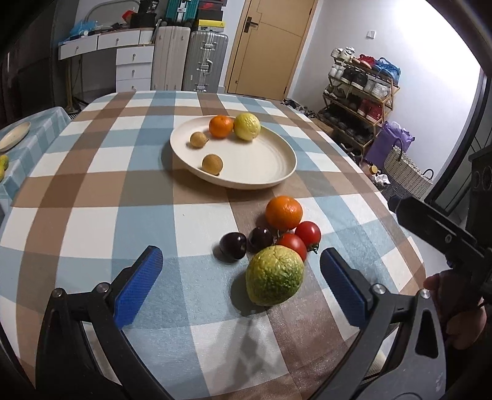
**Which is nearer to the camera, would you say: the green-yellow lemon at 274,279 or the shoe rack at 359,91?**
The green-yellow lemon.

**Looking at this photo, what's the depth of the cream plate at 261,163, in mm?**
300mm.

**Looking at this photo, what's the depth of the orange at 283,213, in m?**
0.194m.

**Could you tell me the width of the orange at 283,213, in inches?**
1.7in.

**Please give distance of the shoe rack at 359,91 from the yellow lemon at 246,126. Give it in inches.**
63.0in.

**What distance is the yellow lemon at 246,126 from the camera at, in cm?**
31.3cm.

